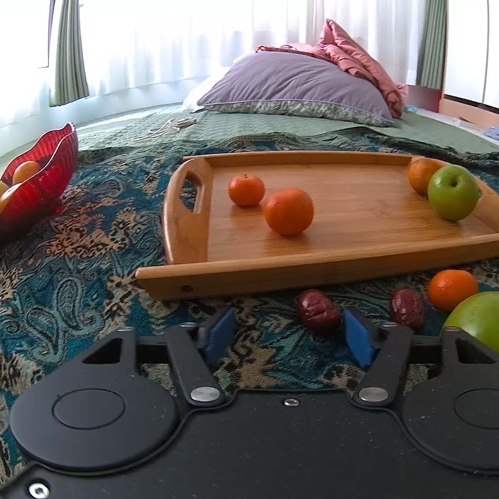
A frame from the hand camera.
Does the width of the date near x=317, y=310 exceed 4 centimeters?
no

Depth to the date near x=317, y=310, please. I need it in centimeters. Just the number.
15.6

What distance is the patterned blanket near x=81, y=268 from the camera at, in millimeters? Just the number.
193

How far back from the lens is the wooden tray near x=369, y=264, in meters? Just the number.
0.187

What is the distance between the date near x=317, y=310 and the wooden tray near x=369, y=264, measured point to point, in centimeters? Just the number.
5.4

